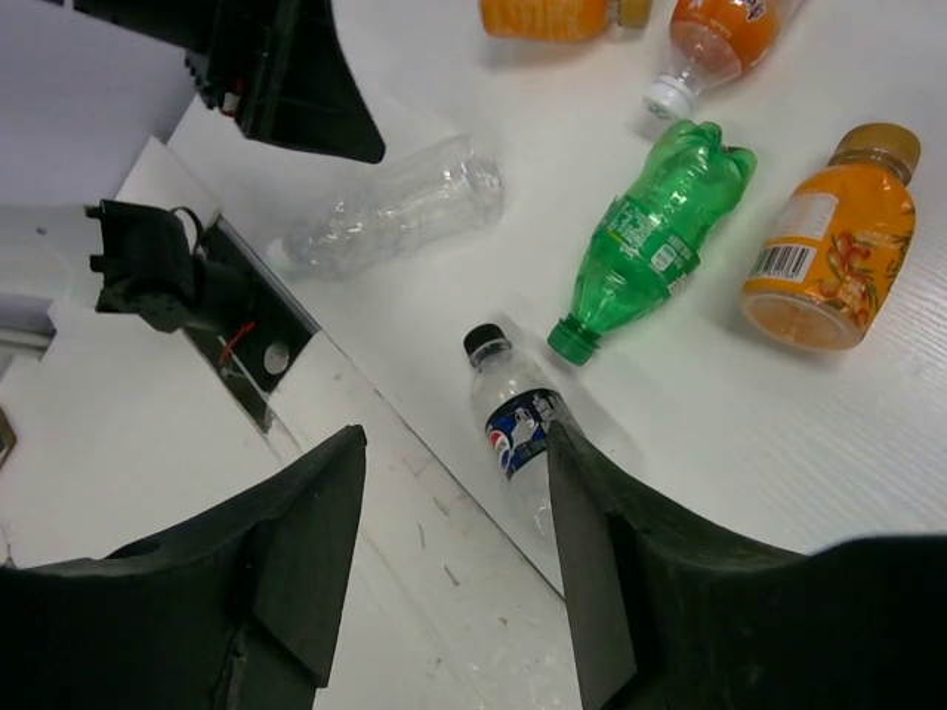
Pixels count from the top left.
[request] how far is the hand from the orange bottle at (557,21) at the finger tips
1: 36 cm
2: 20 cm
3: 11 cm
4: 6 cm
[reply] 1
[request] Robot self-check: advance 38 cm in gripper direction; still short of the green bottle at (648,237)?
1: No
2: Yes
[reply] 1
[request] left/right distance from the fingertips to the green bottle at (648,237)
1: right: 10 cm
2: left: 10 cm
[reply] 1
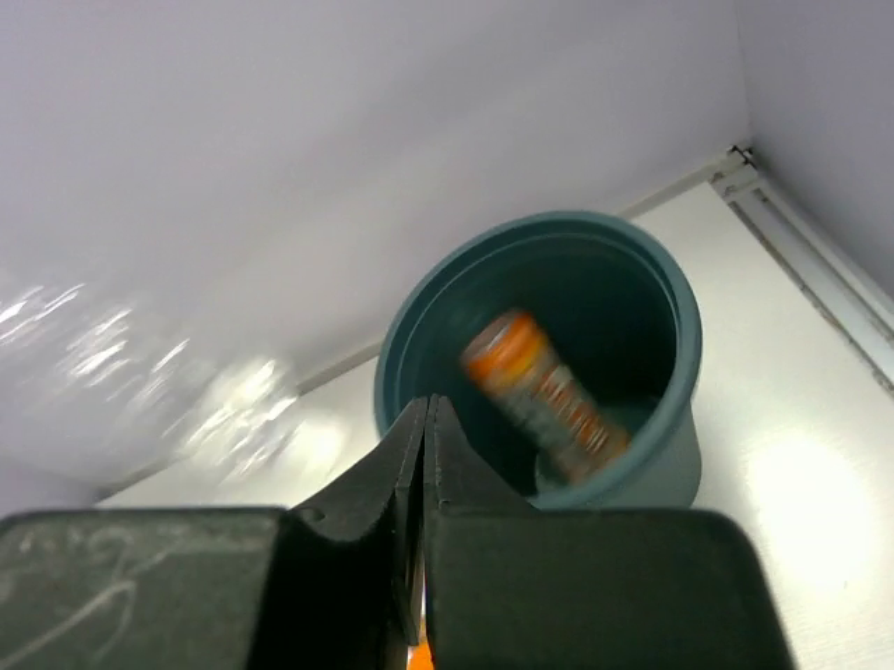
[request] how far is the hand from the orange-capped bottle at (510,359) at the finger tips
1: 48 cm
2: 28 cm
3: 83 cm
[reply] 2
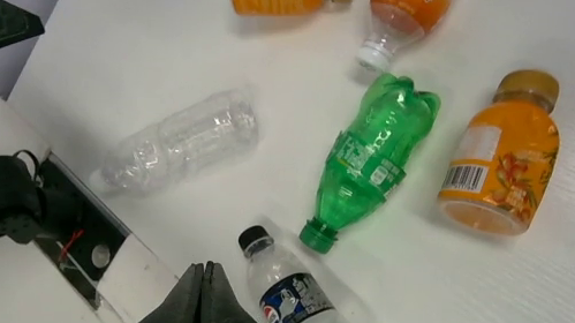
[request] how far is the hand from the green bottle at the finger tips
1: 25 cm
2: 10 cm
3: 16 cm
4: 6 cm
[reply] 1
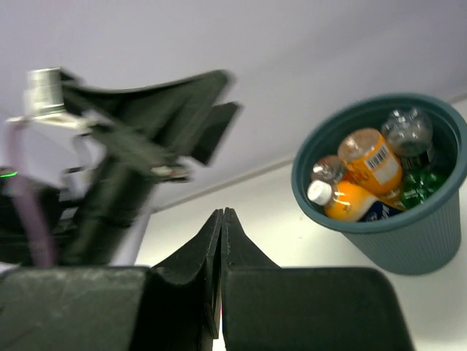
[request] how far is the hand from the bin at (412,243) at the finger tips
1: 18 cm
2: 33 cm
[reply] 2
